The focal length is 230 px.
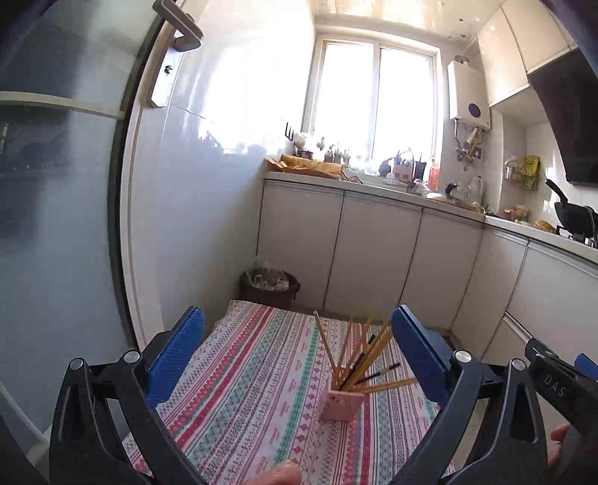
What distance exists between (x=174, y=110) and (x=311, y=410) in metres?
0.71

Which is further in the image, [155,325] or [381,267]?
[381,267]

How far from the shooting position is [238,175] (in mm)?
830

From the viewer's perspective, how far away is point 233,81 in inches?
23.55

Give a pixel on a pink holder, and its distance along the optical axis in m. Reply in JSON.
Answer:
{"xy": [343, 406], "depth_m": 0.340}

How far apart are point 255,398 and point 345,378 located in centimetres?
18.9

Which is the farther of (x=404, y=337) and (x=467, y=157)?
(x=467, y=157)

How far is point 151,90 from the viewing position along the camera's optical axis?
0.21 meters

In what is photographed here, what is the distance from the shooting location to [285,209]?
3.705ft

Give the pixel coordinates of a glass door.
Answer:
(56, 224)

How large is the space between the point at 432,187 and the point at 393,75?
3.315ft

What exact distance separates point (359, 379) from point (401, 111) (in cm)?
185.7

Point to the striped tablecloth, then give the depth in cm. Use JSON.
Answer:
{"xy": [254, 373], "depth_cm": 45.9}

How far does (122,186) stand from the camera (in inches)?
8.92

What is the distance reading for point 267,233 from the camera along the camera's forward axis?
117.5cm

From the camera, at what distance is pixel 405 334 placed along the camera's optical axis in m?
0.09

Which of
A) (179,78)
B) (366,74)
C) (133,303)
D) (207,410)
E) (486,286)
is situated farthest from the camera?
(366,74)

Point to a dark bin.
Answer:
[270,288]

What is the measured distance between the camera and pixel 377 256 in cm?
109.4

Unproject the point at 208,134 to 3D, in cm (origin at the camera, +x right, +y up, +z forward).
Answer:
(-26.2, 31.6, 57.1)

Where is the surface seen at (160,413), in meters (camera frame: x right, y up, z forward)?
(-0.257, -0.314, 0.281)
